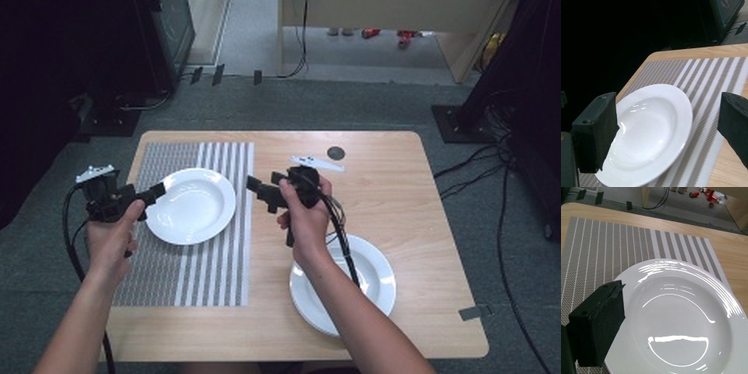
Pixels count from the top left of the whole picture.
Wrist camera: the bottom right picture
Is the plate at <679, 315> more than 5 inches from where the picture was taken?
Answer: Yep.
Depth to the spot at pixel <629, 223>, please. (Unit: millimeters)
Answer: Around 362 millimeters.
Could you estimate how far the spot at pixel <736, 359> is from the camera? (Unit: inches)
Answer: Around 8.1 inches.
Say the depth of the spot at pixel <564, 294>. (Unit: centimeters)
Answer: Around 23.8 centimeters.
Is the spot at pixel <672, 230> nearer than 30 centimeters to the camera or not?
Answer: Nope.
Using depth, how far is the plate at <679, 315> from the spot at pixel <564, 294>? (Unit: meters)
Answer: Around 0.164 meters.
